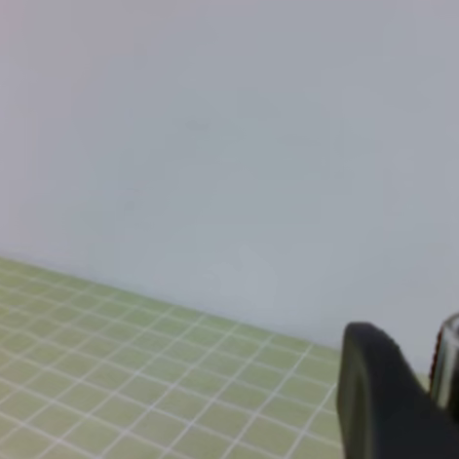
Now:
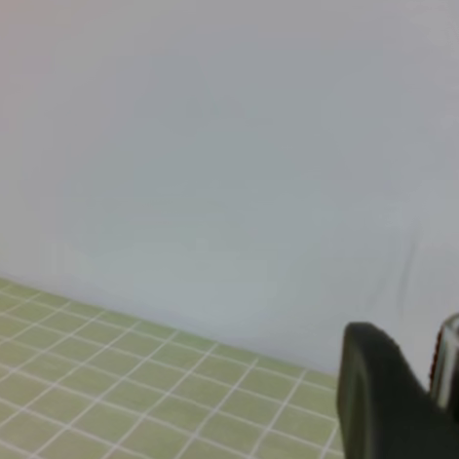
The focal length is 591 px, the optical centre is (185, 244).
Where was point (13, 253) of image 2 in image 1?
[118, 264]
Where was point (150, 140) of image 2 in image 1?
[244, 166]
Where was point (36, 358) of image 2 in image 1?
[153, 361]
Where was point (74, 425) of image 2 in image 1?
[197, 423]
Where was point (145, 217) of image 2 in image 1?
[240, 233]
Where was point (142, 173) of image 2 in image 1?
[237, 195]
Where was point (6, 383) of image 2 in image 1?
[132, 385]
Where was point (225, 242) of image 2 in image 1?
[316, 254]
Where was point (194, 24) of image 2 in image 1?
[284, 64]
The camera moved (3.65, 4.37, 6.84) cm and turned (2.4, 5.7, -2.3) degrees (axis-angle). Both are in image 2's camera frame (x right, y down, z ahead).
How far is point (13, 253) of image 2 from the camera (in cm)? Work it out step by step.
Same point in image 1: (118, 264)
Lens distortion: small
With the camera's turn undone = (118, 264) rotated by (-2.4, -5.7, 2.3) degrees = (56, 285)
Shift in x = 56 - 13 = 43 px
Pixels from centre = 56 - 185 = -129 px
Depth = (focal length × move right - pixels from centre × move ahead) / shift = (591 × 3.65 - (-129) × 6.84) / 43 = (2157.15 - (-882.36)) / 43 = 3039.51 / 43 = 70.7 cm
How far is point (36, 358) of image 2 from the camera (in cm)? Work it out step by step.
Same point in image 1: (153, 361)
Lens distortion: small
With the camera's turn undone = (153, 361) rotated by (-2.4, -5.7, 2.3) degrees = (88, 386)
Shift in x = 88 - 36 = 52 px
Pixels from centre = 88 - 185 = -97 px
Depth = (focal length × move right - pixels from centre × move ahead) / shift = (591 × 3.65 - (-97) × 6.84) / 52 = (2157.15 - (-663.48)) / 52 = 2820.63 / 52 = 54.2 cm
